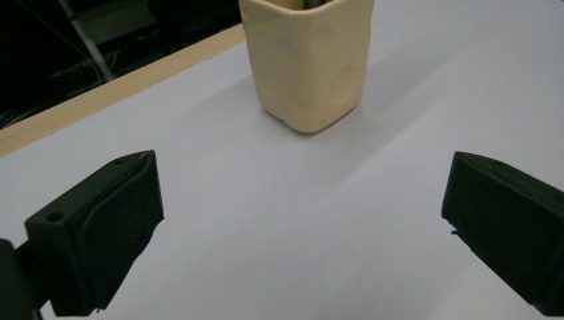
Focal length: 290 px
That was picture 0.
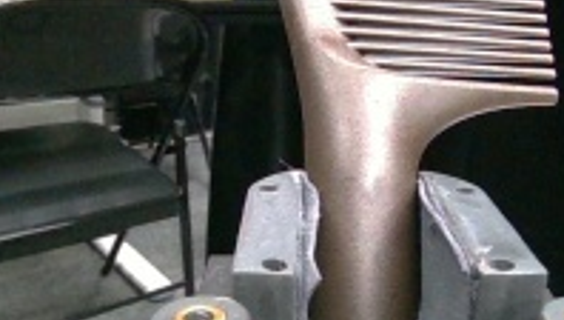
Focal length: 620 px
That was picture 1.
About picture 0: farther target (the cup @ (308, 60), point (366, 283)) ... The cup @ (308, 60)
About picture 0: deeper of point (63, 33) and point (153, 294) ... Point (63, 33)
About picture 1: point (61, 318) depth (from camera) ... 137.7 centimeters
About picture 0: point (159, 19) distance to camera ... 109.2 centimeters
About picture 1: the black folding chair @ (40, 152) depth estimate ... 118.3 centimeters
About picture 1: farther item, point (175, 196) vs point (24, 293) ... Point (24, 293)
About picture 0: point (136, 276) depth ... 18.9 centimeters
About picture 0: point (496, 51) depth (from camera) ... 32.2 centimeters
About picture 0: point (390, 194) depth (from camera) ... 21.1 centimeters
